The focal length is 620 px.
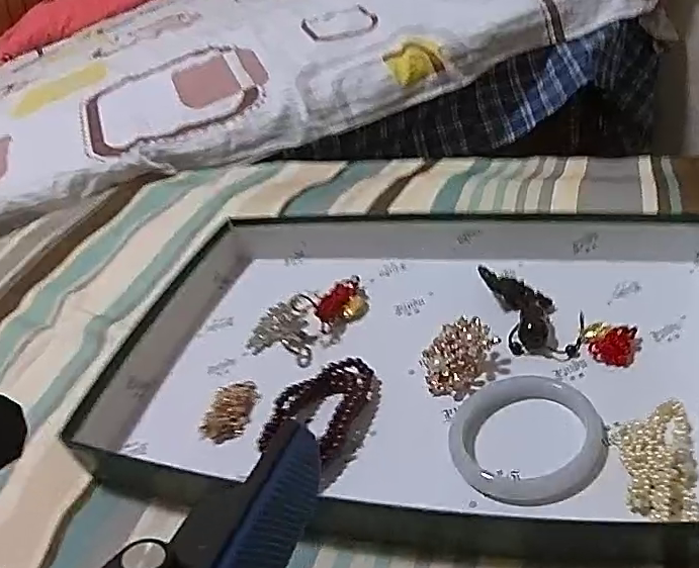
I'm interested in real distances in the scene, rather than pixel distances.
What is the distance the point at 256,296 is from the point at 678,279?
0.895ft

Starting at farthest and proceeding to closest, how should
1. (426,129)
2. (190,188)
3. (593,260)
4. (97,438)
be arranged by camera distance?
(426,129) > (190,188) > (593,260) > (97,438)

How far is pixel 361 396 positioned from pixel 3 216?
1.932 ft

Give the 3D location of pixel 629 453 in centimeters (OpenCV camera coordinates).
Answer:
(11.7, 7.4, 23.9)

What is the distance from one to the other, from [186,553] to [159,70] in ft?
3.023

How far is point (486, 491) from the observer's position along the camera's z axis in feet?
0.823

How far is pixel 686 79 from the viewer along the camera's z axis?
91.8 cm

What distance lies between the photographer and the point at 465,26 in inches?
33.04

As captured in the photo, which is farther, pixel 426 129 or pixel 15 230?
pixel 426 129

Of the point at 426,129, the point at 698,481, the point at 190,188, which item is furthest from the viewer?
the point at 426,129

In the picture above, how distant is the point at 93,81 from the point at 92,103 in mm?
147

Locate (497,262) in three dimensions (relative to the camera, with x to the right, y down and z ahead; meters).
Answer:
(0.094, -0.014, 0.387)

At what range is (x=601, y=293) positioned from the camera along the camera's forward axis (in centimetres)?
34.0

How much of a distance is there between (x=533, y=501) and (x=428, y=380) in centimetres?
9.3

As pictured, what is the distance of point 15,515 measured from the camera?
307 mm

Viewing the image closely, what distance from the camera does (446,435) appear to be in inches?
11.37

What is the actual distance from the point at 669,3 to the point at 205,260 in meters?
0.892

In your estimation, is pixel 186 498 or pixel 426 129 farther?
pixel 426 129

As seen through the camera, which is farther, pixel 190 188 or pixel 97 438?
pixel 190 188

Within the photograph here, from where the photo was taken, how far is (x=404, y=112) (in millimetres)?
843

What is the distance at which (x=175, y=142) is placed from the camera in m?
0.747

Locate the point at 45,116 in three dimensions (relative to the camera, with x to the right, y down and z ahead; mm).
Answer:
(-476, -241, 838)

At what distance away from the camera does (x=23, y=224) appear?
0.688 meters
